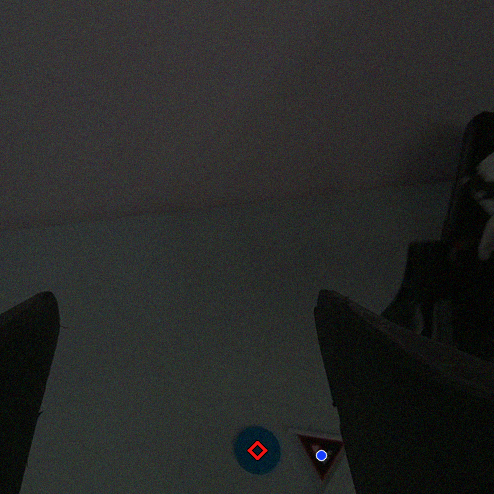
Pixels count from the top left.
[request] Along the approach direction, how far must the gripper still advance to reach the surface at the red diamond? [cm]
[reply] around 5.5 cm
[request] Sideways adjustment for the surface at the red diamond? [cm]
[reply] right 7.5 cm
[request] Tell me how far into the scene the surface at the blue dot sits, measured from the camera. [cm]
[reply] around 47.5 cm
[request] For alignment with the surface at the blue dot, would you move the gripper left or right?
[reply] right
